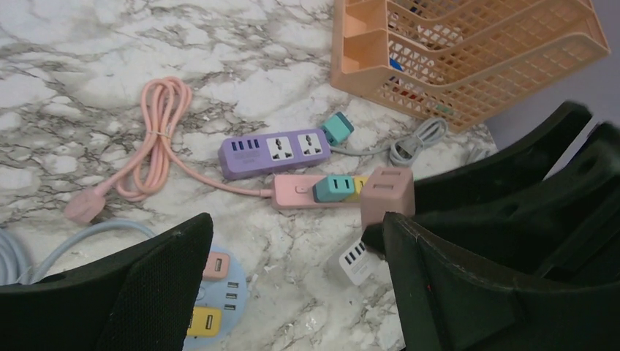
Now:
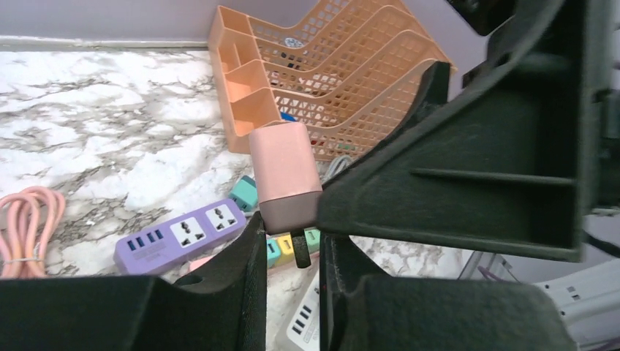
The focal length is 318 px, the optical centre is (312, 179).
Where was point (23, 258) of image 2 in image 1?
[159, 132]
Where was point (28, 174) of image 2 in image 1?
[169, 65]
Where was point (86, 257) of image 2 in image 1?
[199, 146]
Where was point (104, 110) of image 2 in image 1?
[232, 21]
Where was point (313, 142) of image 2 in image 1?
[412, 96]
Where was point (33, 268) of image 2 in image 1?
[164, 141]
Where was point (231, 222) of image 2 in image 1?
[317, 151]
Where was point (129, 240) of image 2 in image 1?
[232, 142]
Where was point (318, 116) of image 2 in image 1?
[425, 71]
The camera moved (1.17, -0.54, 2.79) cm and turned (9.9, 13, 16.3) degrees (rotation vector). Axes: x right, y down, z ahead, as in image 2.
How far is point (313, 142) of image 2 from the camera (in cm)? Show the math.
Same point in image 1: (412, 96)
Lens distortion: small
With the camera's turn undone = (412, 96) rotated by (-9.9, -13, -16.3) degrees = (318, 141)
Shift in x = 318 − 313 = 5 px, too small to triangulate
Estimated depth ≈ 60.3 cm
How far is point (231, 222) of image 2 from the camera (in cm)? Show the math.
Same point in image 1: (317, 151)
Lens distortion: small
With the camera's turn undone = (317, 151) rotated by (-9.9, -13, -16.3) degrees = (244, 216)
Shift in x = 244 − 231 = 13 px
Pixels from centre = 244 − 312 = -68 px
Depth = (focal length × move right − pixels from centre × move ahead) / shift = (318 × 1.17 − (-68) × 2.79) / 13 = (372.06 − (-189.72)) / 13 = 561.78 / 13 = 43.2 cm
